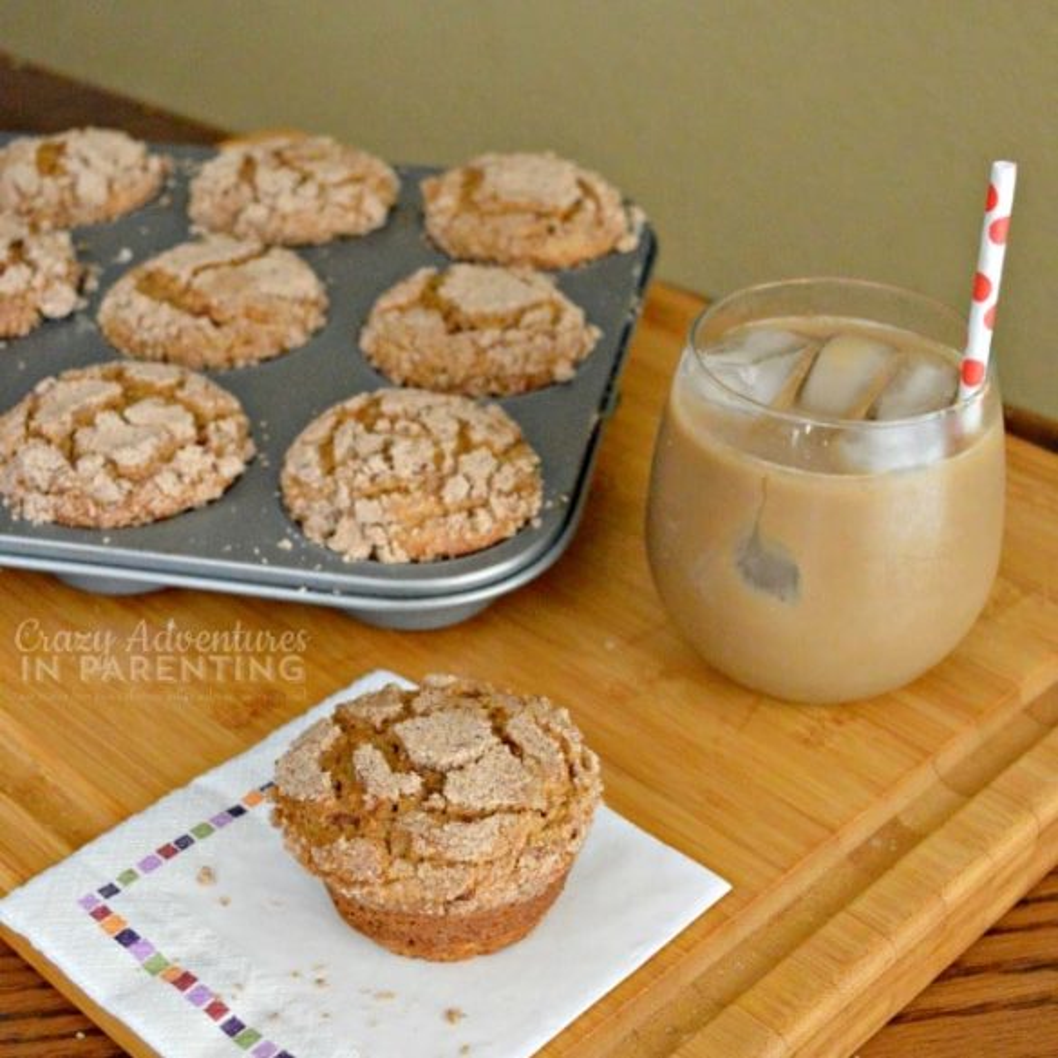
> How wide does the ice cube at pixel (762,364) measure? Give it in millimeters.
~29 millimeters
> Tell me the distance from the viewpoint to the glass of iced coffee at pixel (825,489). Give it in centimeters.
~70.9 centimeters
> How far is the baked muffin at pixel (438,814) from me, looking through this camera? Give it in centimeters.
~66.3 centimeters
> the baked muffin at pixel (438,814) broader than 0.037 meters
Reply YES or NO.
YES
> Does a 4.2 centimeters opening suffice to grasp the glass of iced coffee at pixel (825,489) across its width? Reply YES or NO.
NO
